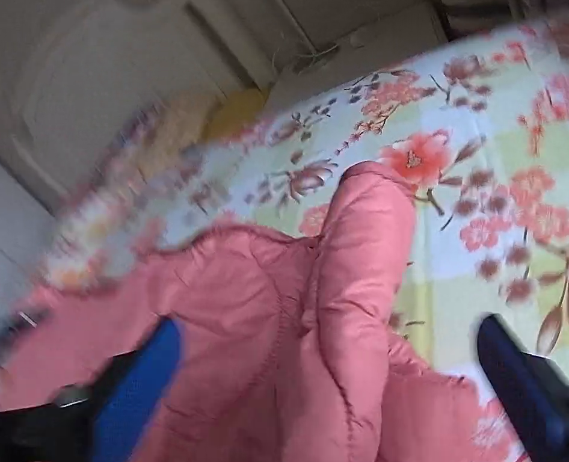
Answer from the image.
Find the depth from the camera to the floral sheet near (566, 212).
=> The floral sheet near (566, 212) sits about 168 mm away.
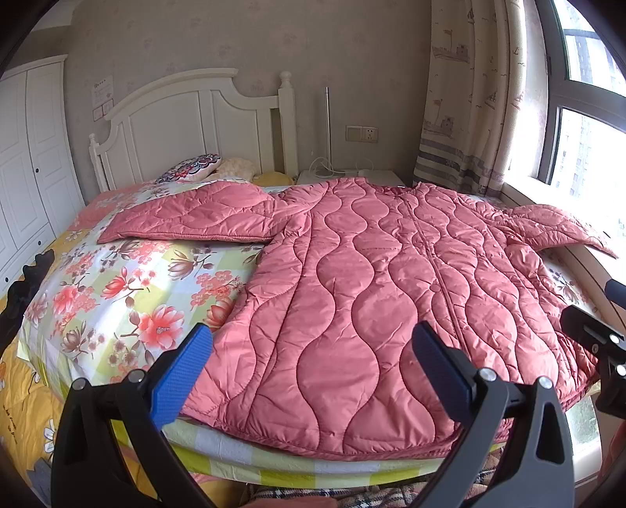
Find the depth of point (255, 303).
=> Point (255, 303) sits about 276 mm away.
